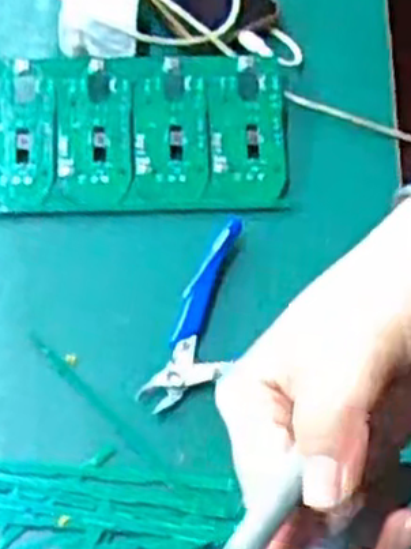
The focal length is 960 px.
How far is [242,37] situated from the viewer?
2.139 feet

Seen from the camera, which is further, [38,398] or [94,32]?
[94,32]

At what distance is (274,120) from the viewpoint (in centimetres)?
62.9

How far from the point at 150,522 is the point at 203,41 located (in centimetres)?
31.3

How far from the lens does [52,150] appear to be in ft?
1.96

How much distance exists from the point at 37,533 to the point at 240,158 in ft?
0.87

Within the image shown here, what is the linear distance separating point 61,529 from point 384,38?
0.41 m

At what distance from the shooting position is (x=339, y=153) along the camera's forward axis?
0.63 metres

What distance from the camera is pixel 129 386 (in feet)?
1.74

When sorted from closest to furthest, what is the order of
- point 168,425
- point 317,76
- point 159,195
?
point 168,425 < point 159,195 < point 317,76

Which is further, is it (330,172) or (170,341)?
(330,172)

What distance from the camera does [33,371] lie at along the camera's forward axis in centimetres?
53.6

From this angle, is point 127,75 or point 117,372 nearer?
point 117,372

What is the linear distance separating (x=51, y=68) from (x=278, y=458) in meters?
0.39

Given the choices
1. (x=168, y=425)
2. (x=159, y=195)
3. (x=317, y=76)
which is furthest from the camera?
(x=317, y=76)

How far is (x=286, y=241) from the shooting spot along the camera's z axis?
585mm

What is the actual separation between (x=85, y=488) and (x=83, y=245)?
0.499ft

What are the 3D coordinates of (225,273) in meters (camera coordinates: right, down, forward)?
(0.011, 0.000, 0.565)

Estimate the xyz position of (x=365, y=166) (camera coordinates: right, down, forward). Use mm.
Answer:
(100, -67, 628)

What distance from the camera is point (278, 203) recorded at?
60.7 cm

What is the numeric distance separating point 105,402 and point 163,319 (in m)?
0.06

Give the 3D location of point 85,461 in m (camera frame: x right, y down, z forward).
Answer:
(-0.064, 0.100, 0.506)

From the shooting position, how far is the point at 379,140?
647mm
